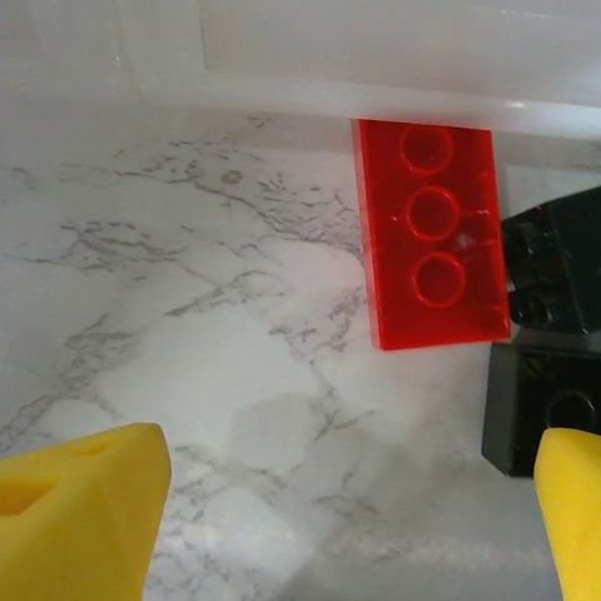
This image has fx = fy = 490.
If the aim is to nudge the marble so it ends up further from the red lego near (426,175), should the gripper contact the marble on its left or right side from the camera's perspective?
Right.

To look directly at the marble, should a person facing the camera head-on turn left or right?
Right.

